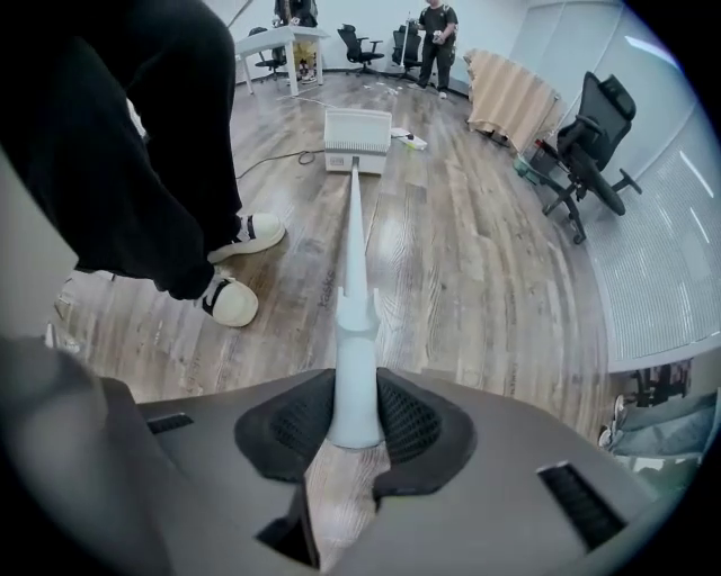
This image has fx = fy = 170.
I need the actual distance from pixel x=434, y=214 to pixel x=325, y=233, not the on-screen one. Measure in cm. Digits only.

38.9

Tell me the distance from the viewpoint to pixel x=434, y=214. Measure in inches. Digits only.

21.7

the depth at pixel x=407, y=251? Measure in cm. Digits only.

48.4

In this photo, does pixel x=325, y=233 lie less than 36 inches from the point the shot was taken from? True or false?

true

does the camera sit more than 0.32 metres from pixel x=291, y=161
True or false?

true

